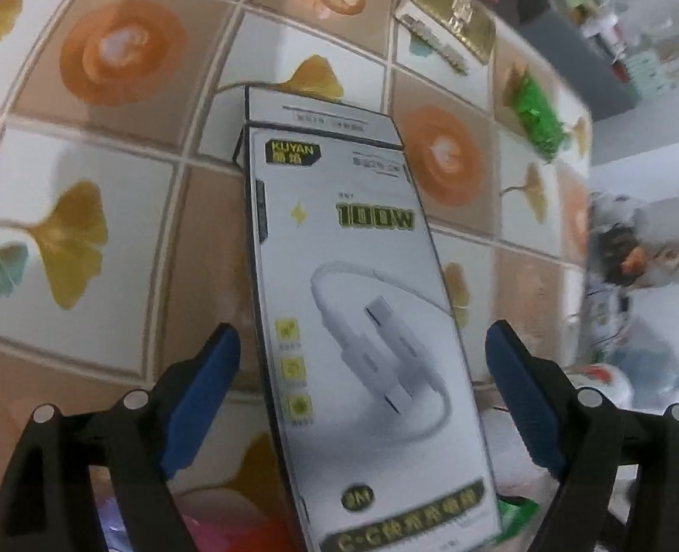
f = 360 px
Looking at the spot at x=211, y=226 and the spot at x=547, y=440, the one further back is the spot at x=211, y=226.
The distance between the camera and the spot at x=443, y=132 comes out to 21.0 cm.
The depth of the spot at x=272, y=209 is 12.5 cm.
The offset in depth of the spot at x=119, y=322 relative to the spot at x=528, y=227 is -12.3 cm.
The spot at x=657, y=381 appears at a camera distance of 96.9 cm.
